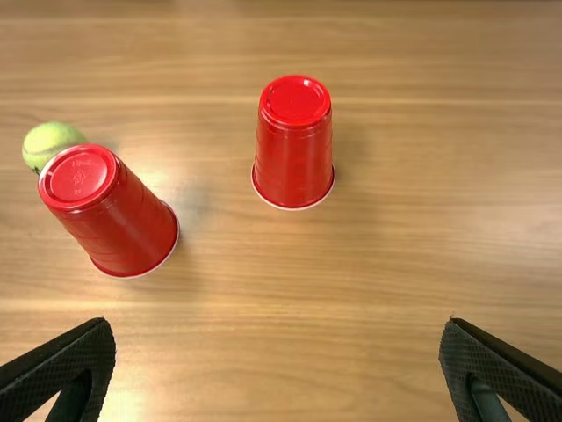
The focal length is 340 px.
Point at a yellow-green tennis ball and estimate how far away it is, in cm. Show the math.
Pixel: (47, 138)
Edge pixels: (24, 158), (72, 126)
Span in pixels = sqrt((72 - 24)^2 + (158 - 126)^2) = 58 px
Actual span ≈ 5.8 cm
Distance from the camera = focal length * actual span / span in pixels = 340 * 5.8 / 58 = 34.0 cm
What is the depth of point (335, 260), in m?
0.346
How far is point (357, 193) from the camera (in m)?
0.382
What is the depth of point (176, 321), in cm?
32.2
